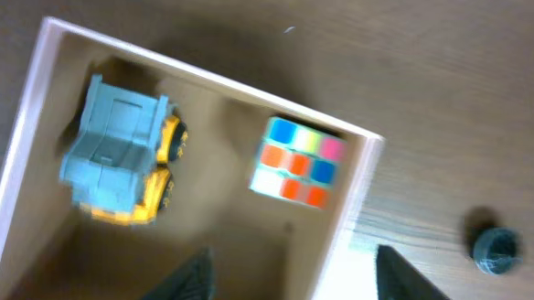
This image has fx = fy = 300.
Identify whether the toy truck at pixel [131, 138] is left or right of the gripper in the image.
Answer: Left.
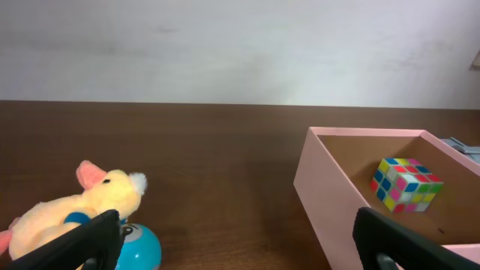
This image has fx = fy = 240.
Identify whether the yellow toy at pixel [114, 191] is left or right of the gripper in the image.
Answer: Left.
